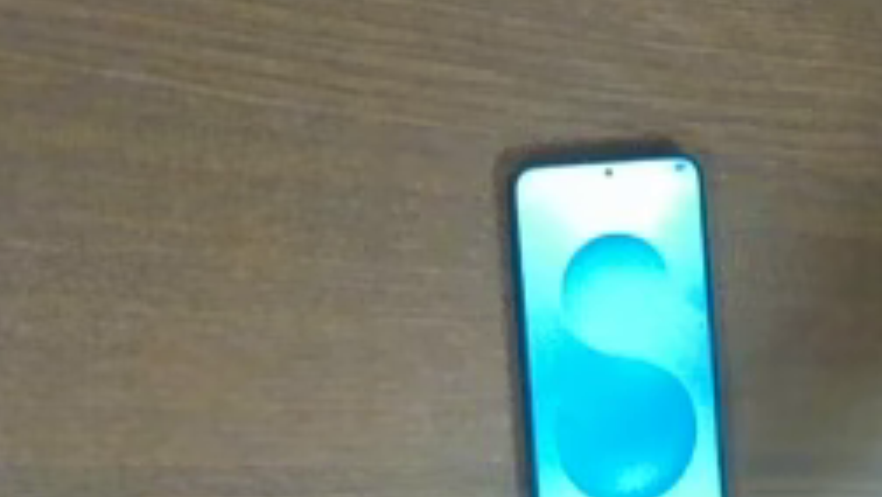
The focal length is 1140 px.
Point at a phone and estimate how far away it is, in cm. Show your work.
Position in the image: (607, 215)
Edge pixels: (523, 377), (715, 362)
Span in the image = sqrt((715 - 523)**2 + (377 - 362)**2) = 193 px
Actual span ~ 7.5 cm
Depth = focal length * actual span / span in the image = 1140 * 7.5 / 193 = 44.3 cm
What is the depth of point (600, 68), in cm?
44.1
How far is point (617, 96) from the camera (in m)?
0.442
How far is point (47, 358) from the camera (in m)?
0.380
